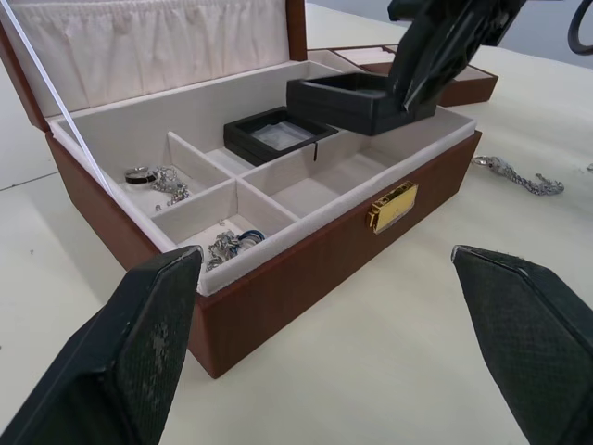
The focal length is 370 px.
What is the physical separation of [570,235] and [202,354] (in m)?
0.253

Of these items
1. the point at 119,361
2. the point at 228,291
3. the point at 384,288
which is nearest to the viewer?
the point at 119,361

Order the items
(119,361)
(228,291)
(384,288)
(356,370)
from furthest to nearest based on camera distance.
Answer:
(384,288) → (356,370) → (228,291) → (119,361)

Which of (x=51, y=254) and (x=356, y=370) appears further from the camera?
(x=51, y=254)

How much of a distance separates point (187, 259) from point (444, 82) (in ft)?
0.570

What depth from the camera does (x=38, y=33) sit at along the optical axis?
0.702 feet

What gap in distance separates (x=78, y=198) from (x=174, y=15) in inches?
5.90

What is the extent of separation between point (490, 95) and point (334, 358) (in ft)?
1.348

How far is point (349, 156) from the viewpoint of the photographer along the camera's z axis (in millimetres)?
302

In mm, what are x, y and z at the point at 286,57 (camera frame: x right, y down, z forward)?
(-9, -156, 347)

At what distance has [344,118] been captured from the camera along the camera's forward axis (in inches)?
8.00

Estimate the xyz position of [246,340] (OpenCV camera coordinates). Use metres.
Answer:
(-0.021, 0.050, 0.155)

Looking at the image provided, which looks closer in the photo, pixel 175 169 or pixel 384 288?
pixel 384 288

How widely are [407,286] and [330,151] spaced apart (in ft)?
0.408

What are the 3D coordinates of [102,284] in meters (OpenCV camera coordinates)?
(-0.105, 0.034, 0.197)

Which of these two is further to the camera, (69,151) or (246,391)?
(69,151)

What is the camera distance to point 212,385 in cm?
15.5

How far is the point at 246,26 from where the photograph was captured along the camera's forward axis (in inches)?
12.10

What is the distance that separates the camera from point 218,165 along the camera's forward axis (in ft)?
0.778

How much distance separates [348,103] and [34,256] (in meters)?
0.202

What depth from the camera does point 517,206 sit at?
0.901 feet

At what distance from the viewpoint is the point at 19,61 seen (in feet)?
0.690

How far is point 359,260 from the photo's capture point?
0.667 feet
